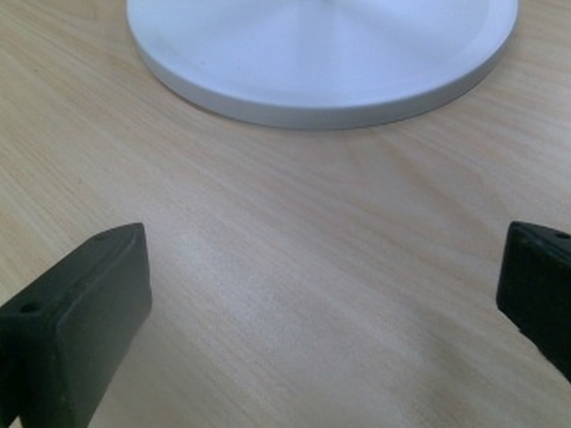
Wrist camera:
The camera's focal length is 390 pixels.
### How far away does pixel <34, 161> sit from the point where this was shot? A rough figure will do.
It's 16cm away.

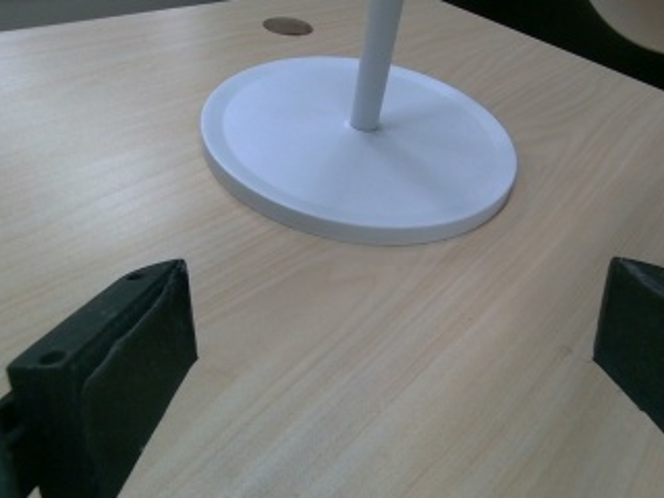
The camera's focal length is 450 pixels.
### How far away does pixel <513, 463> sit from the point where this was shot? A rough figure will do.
It's 16cm away.

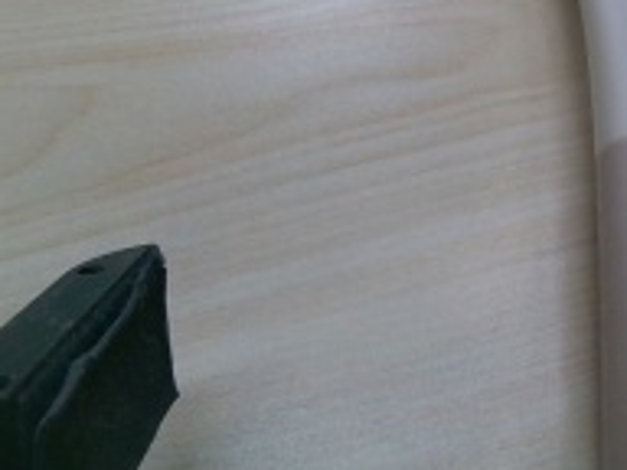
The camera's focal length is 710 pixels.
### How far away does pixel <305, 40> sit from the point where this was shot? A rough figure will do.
It's 17cm away.

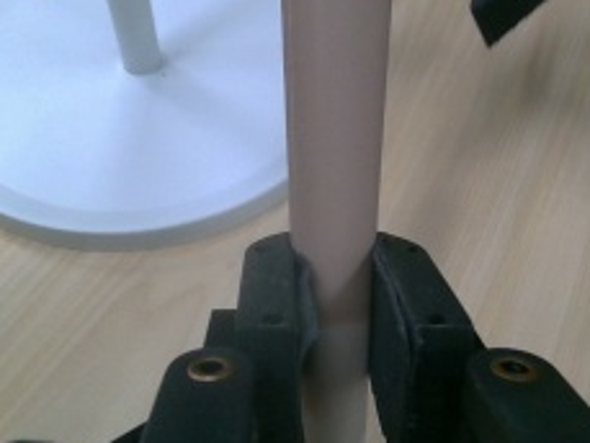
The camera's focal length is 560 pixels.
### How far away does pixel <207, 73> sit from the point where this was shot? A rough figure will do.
It's 28cm away.

